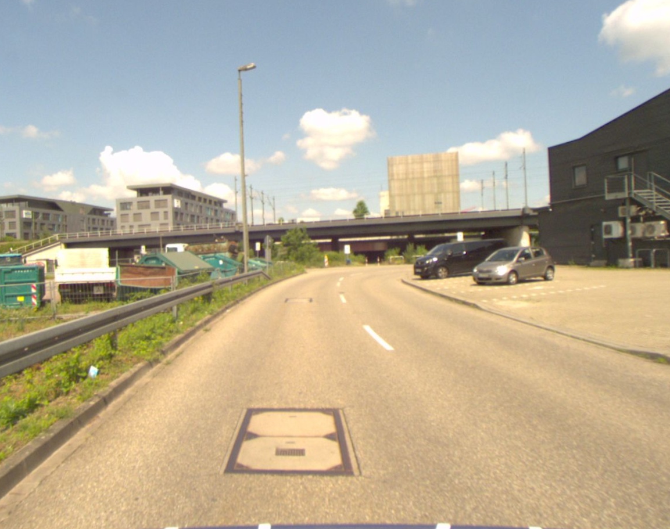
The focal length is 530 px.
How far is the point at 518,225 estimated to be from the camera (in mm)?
78409

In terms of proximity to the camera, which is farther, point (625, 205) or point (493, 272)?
point (625, 205)

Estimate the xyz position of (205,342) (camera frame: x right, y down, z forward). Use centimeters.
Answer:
(-262, 153, 1013)

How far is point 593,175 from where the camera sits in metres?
31.7

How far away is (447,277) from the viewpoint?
2872 cm

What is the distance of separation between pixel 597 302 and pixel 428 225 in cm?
6475

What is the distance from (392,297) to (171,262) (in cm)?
911

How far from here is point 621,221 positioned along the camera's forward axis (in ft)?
96.9

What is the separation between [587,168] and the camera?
31956 mm

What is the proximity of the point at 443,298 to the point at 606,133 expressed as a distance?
55.9 feet

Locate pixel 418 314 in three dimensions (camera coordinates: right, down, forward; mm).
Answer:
(2273, 1453, 15877)

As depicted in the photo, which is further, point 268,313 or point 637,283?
point 637,283

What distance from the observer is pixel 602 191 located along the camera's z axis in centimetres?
3126

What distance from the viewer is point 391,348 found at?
10010 millimetres

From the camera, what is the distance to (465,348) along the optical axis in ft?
32.9

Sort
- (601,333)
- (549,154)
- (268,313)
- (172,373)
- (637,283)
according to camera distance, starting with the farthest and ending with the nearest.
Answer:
(549,154)
(637,283)
(268,313)
(601,333)
(172,373)

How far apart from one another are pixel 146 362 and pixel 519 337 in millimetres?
7634

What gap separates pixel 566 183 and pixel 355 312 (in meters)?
22.5

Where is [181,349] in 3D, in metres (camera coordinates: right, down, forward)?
(-2.80, 1.52, 9.13)

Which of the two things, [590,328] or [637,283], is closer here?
[590,328]

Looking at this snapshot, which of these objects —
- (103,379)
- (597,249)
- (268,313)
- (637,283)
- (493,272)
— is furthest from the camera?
(597,249)

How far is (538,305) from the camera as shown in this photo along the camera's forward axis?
16.3 meters

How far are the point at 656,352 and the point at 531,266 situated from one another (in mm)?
13742
